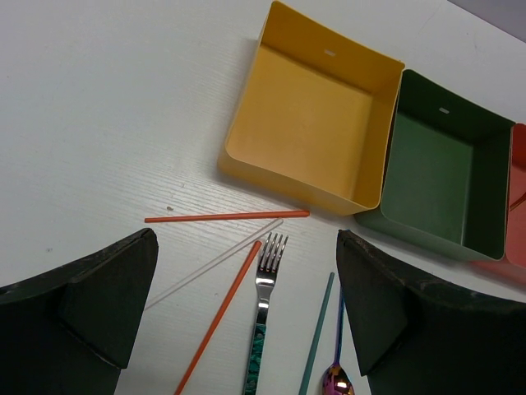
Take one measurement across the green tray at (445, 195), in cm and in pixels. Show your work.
Real size ≈ 20.4 cm
Edges: (425, 248), (473, 103)
Apparent size = √((473 - 425)² + (248 - 103)²) = 153 px
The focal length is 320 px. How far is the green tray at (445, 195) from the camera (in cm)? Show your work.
Depth = focal length · real size / apparent size = 320 · 20.4 / 153 = 42.7 cm
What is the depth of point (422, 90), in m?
0.424
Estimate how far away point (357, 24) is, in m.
0.482
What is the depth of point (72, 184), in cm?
32.8
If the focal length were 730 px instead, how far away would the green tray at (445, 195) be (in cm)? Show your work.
Depth = focal length · real size / apparent size = 730 · 20.4 / 153 = 97.3 cm
